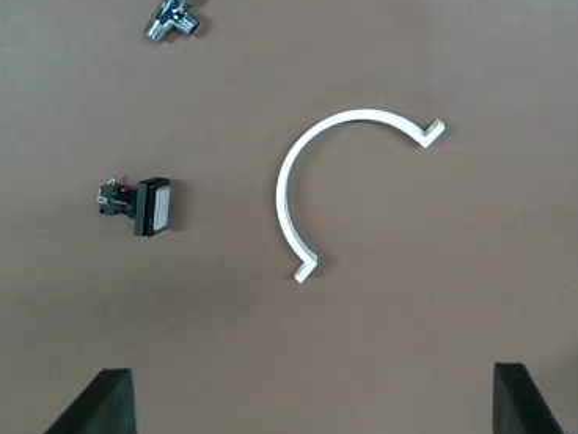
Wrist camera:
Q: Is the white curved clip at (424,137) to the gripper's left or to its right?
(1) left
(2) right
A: 2
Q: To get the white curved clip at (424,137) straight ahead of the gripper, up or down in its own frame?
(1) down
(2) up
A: 2
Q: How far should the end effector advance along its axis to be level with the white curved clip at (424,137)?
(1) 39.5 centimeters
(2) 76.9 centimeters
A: 1
